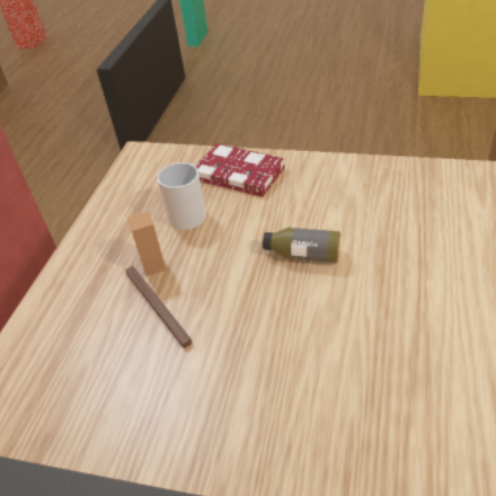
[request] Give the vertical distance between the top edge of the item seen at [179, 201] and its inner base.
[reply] 93 millimeters
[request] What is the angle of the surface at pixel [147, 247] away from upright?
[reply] 0°
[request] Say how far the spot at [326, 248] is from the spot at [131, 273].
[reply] 317 millimeters
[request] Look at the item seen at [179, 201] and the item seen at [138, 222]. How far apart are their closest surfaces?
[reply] 70 millimeters
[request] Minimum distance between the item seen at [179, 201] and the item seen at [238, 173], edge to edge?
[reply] 65 millimeters
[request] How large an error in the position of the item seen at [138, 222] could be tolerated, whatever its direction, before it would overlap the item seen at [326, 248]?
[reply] 162 millimeters
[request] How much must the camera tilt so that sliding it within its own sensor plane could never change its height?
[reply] 46°
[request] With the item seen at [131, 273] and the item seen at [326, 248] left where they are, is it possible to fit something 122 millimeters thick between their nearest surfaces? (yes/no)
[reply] Yes
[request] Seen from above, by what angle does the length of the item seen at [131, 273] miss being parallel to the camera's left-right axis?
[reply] 55°
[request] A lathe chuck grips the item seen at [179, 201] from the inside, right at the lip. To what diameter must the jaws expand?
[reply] 67 millimeters
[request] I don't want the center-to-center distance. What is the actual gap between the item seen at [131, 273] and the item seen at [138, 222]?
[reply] 8 millimeters
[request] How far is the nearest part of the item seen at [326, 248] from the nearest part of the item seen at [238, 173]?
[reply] 130 millimeters
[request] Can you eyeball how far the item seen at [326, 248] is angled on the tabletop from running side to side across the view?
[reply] 13°
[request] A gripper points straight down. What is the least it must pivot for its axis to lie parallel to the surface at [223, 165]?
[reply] 90°
